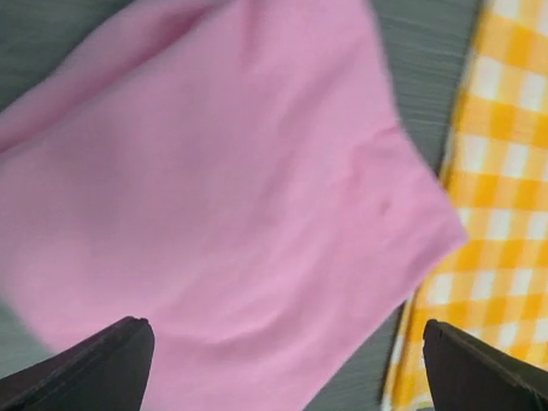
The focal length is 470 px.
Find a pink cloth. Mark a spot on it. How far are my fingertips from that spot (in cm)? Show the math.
Where the fingertips would meet: pixel (286, 327), depth: about 14.9 cm
Pink cloth: pixel (212, 176), depth: about 23.3 cm
Forward = object depth - fingertip depth = 23.3 - 14.9 = 8.4 cm
Right of the fingertips: about -3.8 cm
Down from the fingertips: about -6.4 cm
Total distance = sqrt(forward^2 + right^2 + down^2) = sqrt(8.4^2 + (-3.8)^2 + (-6.4)^2) = 11.2 cm
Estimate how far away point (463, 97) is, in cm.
31.2
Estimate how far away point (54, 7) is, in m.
0.192
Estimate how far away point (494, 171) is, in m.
0.347
